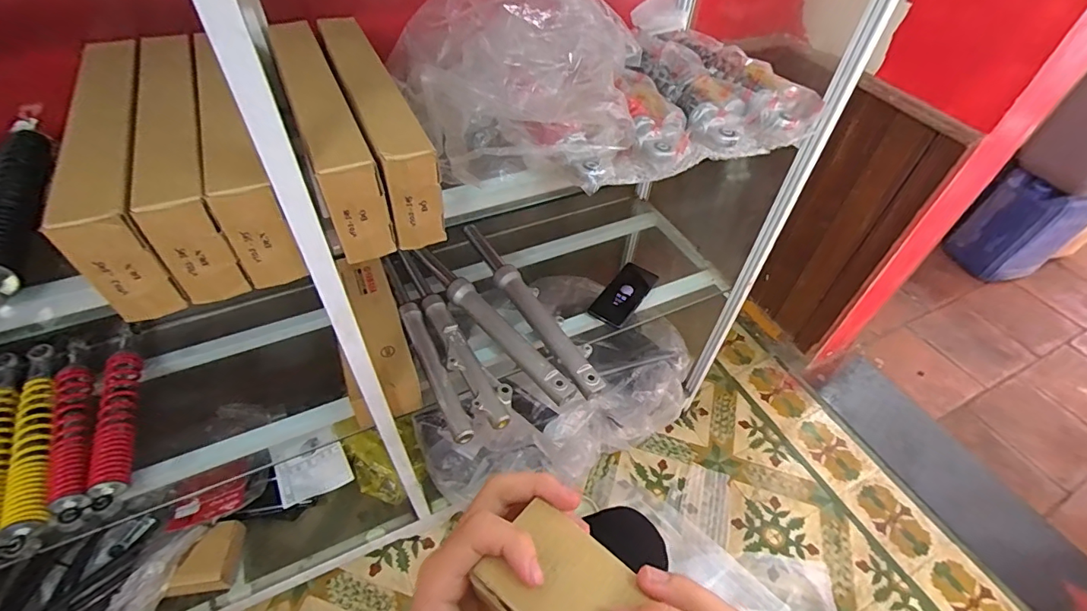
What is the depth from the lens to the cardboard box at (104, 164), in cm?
52.6
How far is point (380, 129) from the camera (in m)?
0.56
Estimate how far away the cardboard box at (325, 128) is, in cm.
58.0
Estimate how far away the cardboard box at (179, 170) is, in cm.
53.9
